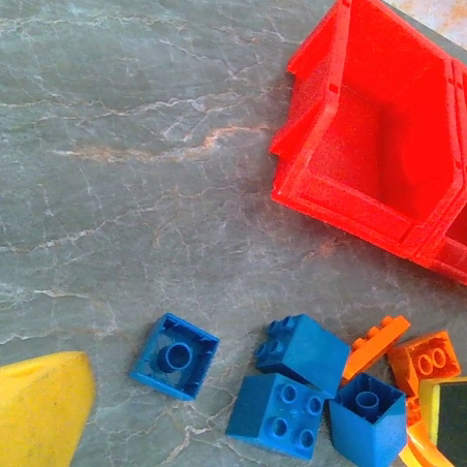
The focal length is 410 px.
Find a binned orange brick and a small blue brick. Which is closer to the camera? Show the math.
Binned orange brick: pixel (372, 347), depth ≈ 25.1 cm
Small blue brick: pixel (175, 361), depth ≈ 20.0 cm
Comparison: 20.0 < 25.1
Closer to the camera: small blue brick
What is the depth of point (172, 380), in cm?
20.4
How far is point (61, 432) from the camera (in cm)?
8.5
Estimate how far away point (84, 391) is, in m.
0.093
